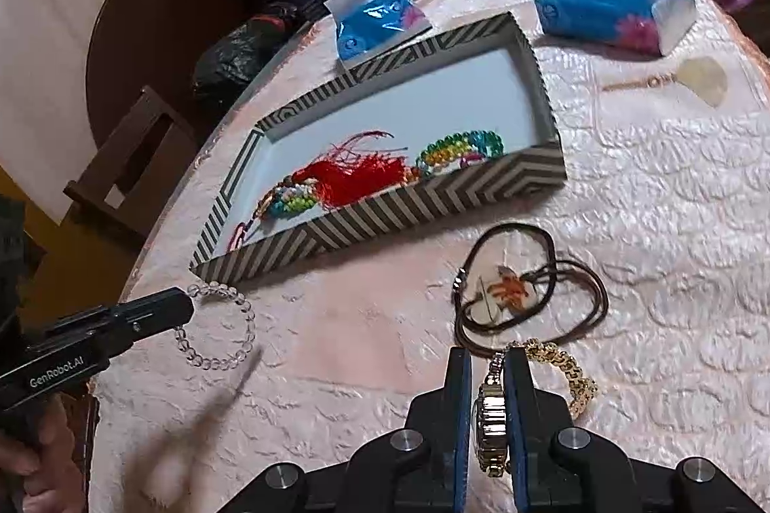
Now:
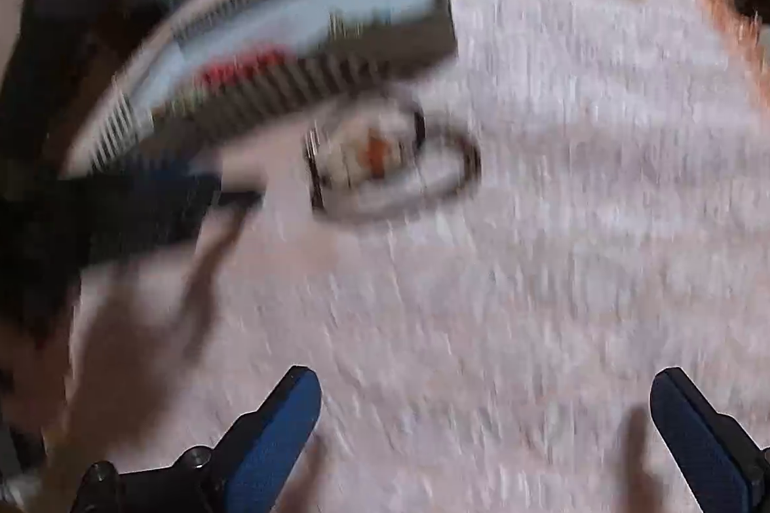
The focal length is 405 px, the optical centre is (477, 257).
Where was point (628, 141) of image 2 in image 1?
[724, 277]
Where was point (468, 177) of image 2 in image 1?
[597, 321]
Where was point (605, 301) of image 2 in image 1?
[706, 420]
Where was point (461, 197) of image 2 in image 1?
[590, 339]
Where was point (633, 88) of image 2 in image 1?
[724, 218]
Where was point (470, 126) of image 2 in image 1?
[592, 267]
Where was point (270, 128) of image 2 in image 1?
[396, 252]
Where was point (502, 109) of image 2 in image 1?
[616, 247]
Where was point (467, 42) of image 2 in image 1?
[573, 168]
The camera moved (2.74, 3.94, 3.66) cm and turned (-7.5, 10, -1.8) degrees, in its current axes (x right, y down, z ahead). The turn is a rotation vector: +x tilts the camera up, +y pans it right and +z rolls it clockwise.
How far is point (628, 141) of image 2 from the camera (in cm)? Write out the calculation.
In image 1: (724, 277)
Lens distortion: too large to triangulate
Estimated depth ≈ 16.5 cm
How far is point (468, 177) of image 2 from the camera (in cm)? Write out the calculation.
In image 1: (597, 321)
Lens distortion: small
Corrected for the turn = (597, 321) rotated by (7.5, -10, 1.8) degrees = (521, 269)
Parallax in y = 269 − 177 = 92 px
Pixels from centre = 269 − 257 = 12 px
Depth = (focal length × move down − pixels from centre × move ahead) ÷ parallax = (405 × 3.94 − 12 × 3.66) ÷ 92 = (1595.7 − 43.92) ÷ 92 = 1551.78 ÷ 92 = 16.9 cm
